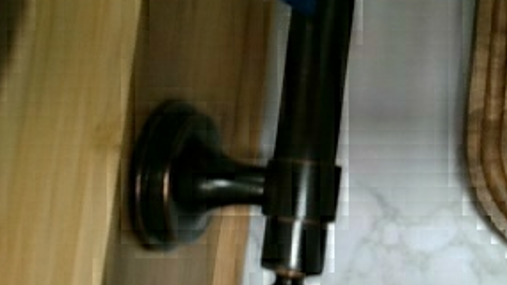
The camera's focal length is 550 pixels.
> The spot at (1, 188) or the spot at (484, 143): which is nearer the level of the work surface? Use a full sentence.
Of the spot at (1, 188) and the spot at (484, 143), the spot at (484, 143) is lower.
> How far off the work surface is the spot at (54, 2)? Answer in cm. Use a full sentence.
Measured up from the work surface, the spot at (54, 2) is at 13.4 centimeters.
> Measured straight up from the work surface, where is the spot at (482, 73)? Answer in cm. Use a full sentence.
Relative to the work surface, the height of the spot at (482, 73) is 1.5 centimeters.
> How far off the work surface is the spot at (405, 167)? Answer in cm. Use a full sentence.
Relative to the work surface, the height of the spot at (405, 167) is 0.0 centimeters.
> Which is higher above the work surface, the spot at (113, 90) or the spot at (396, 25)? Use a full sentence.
The one that's higher is the spot at (113, 90).
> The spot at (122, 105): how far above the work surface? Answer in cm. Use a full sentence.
Measured up from the work surface, the spot at (122, 105) is at 13.3 centimeters.
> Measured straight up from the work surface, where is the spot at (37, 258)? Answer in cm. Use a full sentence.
Measured up from the work surface, the spot at (37, 258) is at 13.3 centimeters.
